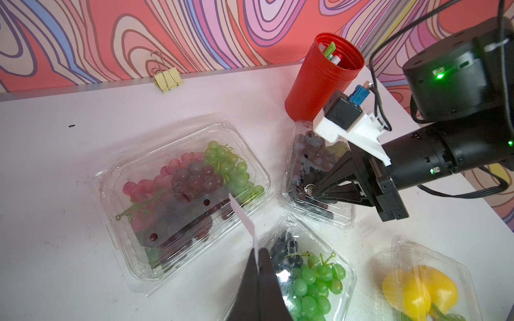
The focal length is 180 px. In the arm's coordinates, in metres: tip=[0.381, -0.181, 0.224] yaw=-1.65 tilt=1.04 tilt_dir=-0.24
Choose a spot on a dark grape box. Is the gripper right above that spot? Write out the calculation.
Dark grape box: at (165, 191)
Where the gripper would land: (221, 269)
Error right in the image ≈ -0.092 m
Error up in the image ≈ 0.088 m
Image right, in the arm's axes = (cos(yaw), sin(yaw)) = (cos(-1.65), sin(-1.65)) = (-0.079, -0.997)
Image up, in the arm's axes = (-sin(yaw), cos(yaw)) = (0.997, -0.079)
Move = error right × image right + error up × image up = -0.092 × (-0.079, -0.997) + 0.088 × (0.997, -0.079) = (0.095, 0.085) m
Goal = tip + move = (0.381, -0.181) + (0.095, 0.085) = (0.476, -0.096) m
Distance to move = √(0.095² + 0.085²) = 0.127 m
Lined up (within 0.02 m)? 0.127 ≥ 0.02, so no
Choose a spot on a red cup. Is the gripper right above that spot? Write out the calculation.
Red cup: at (322, 77)
Where the gripper would land: (221, 269)
Error right in the image ≈ 0.150 m
Error up in the image ≈ 0.298 m
Image right, in the arm's axes = (cos(yaw), sin(yaw)) = (cos(-1.65), sin(-1.65)) = (-0.079, -0.997)
Image up, in the arm's axes = (-sin(yaw), cos(yaw)) = (0.997, -0.079)
Move = error right × image right + error up × image up = 0.150 × (-0.079, -0.997) + 0.298 × (0.997, -0.079) = (0.285, -0.173) m
Goal = tip + move = (0.381, -0.181) + (0.285, -0.173) = (0.666, -0.354) m
Distance to move = √(0.285² + (-0.173)²) = 0.333 m
Lined up (within 0.02 m)? 0.333 ≥ 0.02, so no
